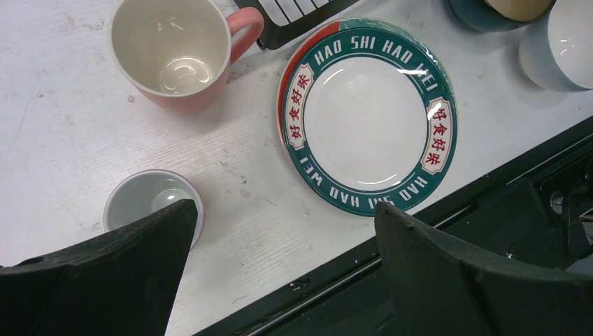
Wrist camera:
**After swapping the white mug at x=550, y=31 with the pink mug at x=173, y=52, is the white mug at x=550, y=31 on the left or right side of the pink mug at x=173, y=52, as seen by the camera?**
left

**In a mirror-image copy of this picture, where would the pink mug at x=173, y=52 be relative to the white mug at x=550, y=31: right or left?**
right

